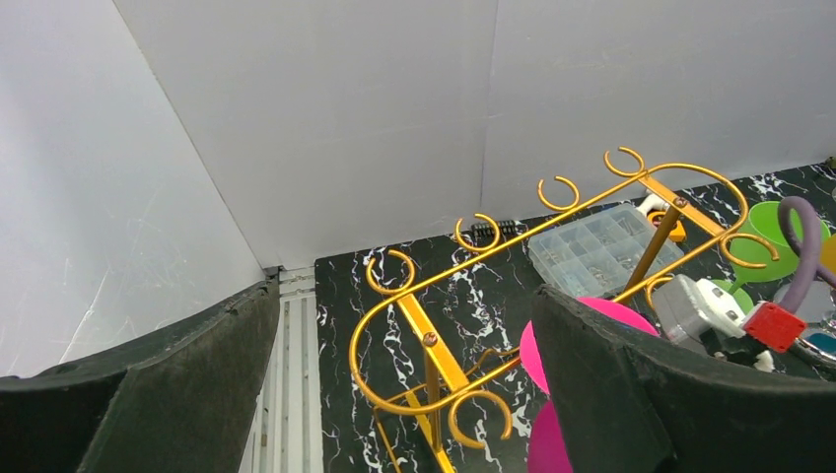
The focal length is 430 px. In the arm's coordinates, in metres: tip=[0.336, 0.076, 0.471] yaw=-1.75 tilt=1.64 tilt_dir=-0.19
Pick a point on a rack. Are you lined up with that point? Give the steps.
Rack: at (444, 365)
Going straight down, the gripper lands: below the image
Offset right in the image ≈ 0.014 m
Offset up in the image ≈ 0.035 m
Image right, in the arm's axes = (cos(yaw), sin(yaw)) = (cos(-1.75), sin(-1.75)) = (-0.178, -0.984)
Image up, in the arm's axes = (-sin(yaw), cos(yaw)) = (0.984, -0.178)
Move = offset right × image right + offset up × image up = 0.014 × (-0.178, -0.984) + 0.035 × (0.984, -0.178) = (0.032, -0.020) m
Goal = tip + move = (0.336, 0.076) + (0.032, -0.020) = (0.368, 0.056) m
Distance to move = √(0.032² + (-0.020)²) = 0.038 m
Lined up (within 0.02 m)? 0.038 ≥ 0.02, so no
